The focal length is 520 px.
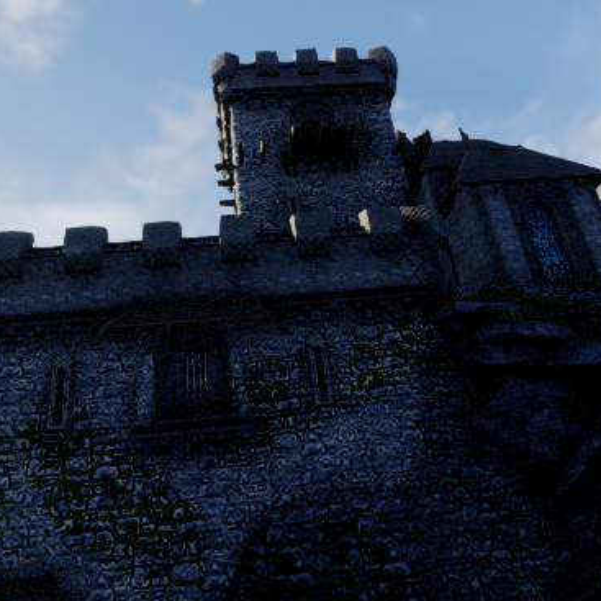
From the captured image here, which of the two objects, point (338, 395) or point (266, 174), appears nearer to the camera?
point (338, 395)

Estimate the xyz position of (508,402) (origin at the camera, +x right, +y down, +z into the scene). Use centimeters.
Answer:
(721, 345, 1893)

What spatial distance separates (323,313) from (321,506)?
22.3ft

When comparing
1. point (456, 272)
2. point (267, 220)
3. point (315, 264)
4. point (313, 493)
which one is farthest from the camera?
point (267, 220)

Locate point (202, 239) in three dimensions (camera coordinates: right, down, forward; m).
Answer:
(-4.01, -2.51, 20.89)

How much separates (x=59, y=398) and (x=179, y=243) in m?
7.12

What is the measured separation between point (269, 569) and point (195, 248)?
11.5m

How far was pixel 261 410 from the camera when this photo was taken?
747 inches

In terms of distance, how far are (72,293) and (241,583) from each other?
1158cm

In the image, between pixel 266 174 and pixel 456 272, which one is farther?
pixel 266 174

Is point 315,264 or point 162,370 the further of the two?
point 315,264

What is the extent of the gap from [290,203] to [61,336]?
14.0m

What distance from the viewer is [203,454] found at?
18.3 metres

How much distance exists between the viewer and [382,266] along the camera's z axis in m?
21.0

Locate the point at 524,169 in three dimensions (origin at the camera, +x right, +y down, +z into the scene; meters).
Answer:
(10.15, -6.04, 23.84)

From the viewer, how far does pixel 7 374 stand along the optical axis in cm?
1868

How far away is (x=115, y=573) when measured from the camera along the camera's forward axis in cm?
1677

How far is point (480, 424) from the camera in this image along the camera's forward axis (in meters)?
19.0

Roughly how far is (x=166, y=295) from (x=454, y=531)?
12747 millimetres

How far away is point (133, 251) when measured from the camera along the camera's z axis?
2037 cm

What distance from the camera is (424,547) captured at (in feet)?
57.0

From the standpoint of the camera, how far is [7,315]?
1902cm

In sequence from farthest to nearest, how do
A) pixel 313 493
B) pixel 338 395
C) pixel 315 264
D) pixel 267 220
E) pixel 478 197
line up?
pixel 267 220 > pixel 478 197 > pixel 315 264 > pixel 338 395 > pixel 313 493
